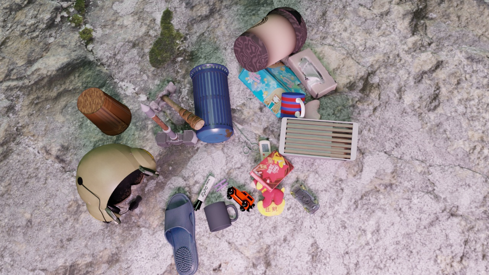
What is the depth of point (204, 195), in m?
1.163
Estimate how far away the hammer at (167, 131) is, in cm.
111.4
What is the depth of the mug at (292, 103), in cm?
112.5
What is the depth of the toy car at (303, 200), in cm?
111.6
